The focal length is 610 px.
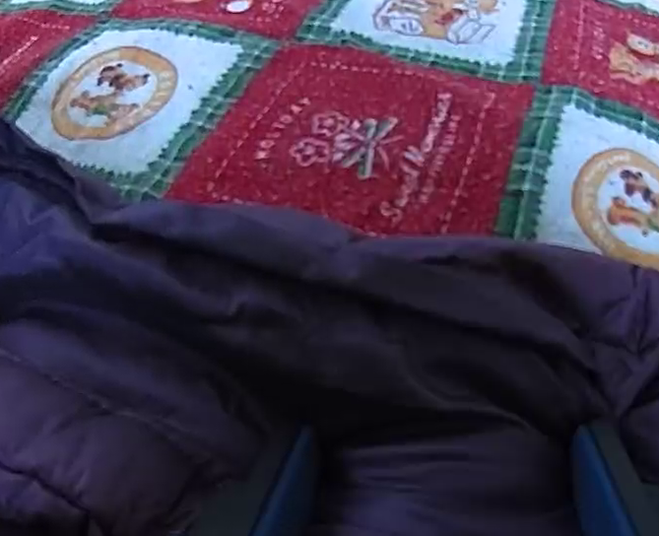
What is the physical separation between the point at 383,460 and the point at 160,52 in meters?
0.174

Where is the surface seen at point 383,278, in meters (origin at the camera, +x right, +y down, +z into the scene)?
(0.010, 0.002, 0.107)

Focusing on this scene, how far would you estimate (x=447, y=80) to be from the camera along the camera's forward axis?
0.190 m

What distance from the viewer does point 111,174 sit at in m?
0.172

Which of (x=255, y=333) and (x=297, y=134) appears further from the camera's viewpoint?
(x=297, y=134)

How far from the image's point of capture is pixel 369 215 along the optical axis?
0.515ft

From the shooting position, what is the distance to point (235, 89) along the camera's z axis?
0.194 meters

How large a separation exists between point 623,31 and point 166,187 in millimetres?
188

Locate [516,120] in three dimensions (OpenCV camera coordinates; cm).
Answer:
(5.6, -4.6, 17.4)

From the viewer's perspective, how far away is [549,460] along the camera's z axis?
0.099m

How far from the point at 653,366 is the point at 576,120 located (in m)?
0.096

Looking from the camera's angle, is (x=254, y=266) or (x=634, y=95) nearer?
(x=254, y=266)

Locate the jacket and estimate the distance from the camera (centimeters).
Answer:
[434,325], 10.6 centimeters

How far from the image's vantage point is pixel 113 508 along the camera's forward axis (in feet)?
0.302

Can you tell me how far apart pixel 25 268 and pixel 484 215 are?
11.4 centimetres

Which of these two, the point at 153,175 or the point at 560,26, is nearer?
the point at 153,175

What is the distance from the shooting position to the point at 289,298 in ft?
0.358

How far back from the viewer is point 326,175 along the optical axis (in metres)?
0.166
